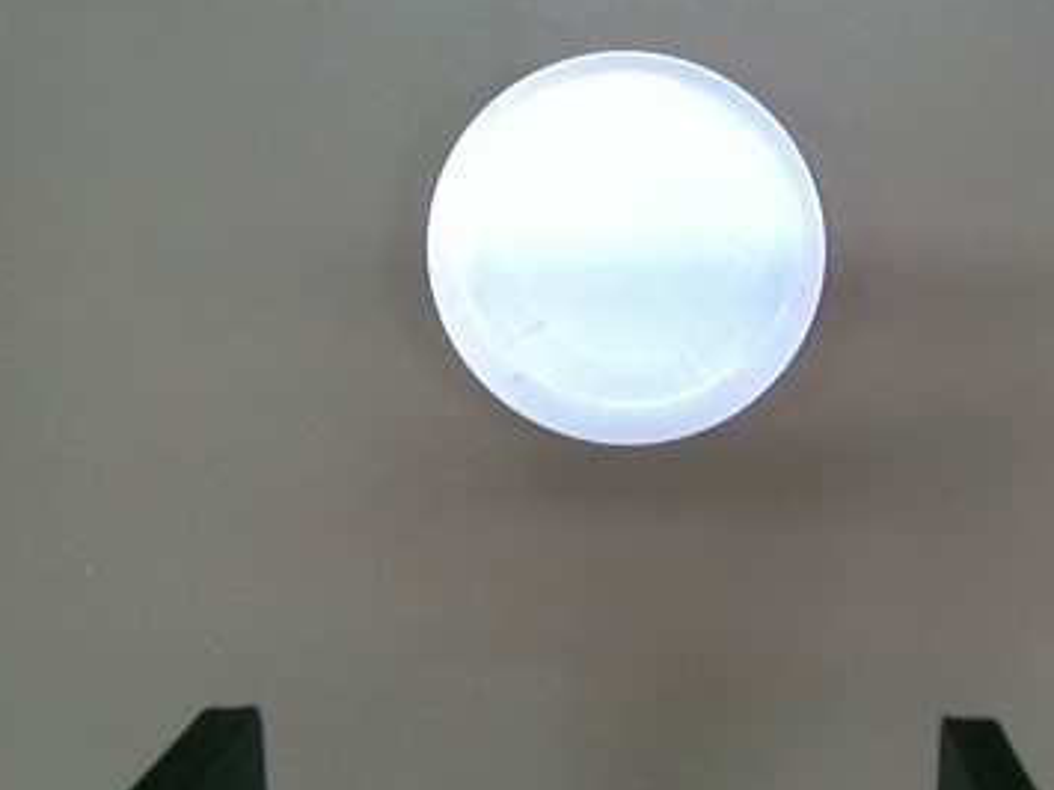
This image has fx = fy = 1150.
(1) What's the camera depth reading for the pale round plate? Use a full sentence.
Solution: Relative to the camera, the pale round plate sits at a depth of 55 centimetres.
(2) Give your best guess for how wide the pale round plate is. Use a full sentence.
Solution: Edge to edge, the pale round plate spans 19 centimetres.
